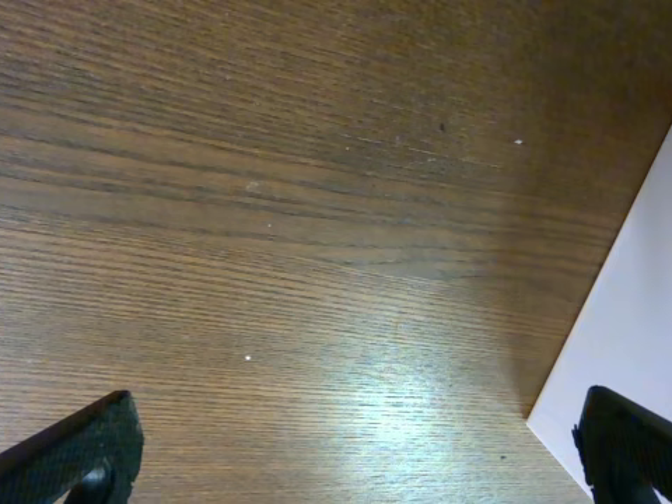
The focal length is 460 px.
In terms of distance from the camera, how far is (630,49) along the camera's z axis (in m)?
0.168

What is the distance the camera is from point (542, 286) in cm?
19.8

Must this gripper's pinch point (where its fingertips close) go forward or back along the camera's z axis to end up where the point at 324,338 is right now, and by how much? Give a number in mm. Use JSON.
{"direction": "forward", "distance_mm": 86}

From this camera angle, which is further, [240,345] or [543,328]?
[543,328]

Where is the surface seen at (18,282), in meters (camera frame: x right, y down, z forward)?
(-0.100, 0.010, 0.148)

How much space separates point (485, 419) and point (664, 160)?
0.142 m

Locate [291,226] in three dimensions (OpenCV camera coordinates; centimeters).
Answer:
(-1.5, -0.9, 16.2)

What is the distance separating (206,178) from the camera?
15.0cm

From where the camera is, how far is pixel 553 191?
7.15 inches

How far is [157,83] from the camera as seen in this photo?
0.449ft

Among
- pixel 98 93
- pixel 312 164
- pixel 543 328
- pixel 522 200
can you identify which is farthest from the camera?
pixel 543 328

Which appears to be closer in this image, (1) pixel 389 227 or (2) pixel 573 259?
(1) pixel 389 227

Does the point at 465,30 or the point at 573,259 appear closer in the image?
the point at 465,30

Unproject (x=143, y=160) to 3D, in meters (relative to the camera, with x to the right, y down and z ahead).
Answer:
(-0.059, -0.028, 0.144)

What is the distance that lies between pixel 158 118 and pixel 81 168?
0.090 feet

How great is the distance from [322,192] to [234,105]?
1.58 inches

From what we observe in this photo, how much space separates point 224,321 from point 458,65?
0.405ft

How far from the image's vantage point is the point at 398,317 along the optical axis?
0.609 ft

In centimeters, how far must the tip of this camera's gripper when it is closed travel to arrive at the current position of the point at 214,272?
8.6

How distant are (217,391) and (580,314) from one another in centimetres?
16.6

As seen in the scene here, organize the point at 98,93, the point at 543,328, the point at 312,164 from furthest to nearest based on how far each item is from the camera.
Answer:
the point at 543,328 > the point at 312,164 > the point at 98,93

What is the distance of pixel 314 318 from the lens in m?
0.177

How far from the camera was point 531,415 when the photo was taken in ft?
0.732

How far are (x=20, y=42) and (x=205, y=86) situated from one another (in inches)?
1.87

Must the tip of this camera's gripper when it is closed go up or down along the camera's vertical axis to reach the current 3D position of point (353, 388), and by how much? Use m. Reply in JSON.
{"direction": "down", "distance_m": 0.024}

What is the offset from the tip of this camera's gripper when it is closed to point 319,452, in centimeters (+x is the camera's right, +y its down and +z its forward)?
(-1.2, 5.5, 10.6)

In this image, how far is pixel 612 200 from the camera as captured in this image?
0.625 feet
